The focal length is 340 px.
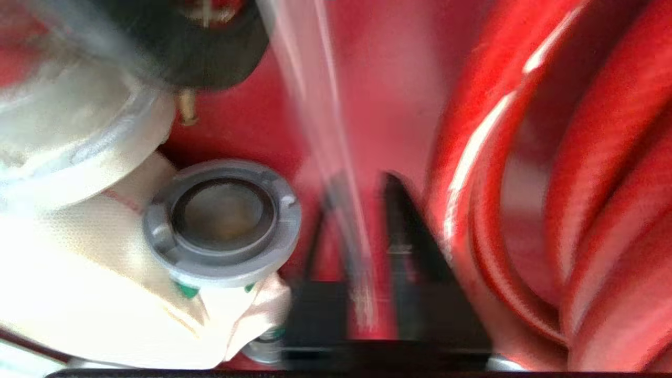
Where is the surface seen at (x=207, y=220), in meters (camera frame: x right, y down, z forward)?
(-0.094, 0.023, 0.248)

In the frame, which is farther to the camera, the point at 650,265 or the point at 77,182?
the point at 77,182

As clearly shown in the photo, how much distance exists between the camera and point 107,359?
1.183ft

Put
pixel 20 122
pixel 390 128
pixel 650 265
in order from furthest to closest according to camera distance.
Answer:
pixel 390 128
pixel 20 122
pixel 650 265

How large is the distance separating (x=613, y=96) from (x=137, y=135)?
186 millimetres

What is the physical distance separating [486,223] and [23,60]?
7.82 inches

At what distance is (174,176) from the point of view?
25.9cm

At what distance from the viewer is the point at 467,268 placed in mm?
161

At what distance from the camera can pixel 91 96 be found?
0.142 m

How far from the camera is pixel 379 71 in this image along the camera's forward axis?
0.211 metres

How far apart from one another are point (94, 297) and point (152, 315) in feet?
0.136

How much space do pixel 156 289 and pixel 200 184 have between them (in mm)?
81

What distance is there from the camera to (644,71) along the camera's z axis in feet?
0.328

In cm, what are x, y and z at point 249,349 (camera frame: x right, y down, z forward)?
(-10.5, 19.4, 40.8)

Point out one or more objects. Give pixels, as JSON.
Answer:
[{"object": "blurred inspection card", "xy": [319, 122]}]

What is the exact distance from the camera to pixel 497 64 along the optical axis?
0.096m

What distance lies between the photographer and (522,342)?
0.211 meters

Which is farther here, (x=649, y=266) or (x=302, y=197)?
(x=302, y=197)
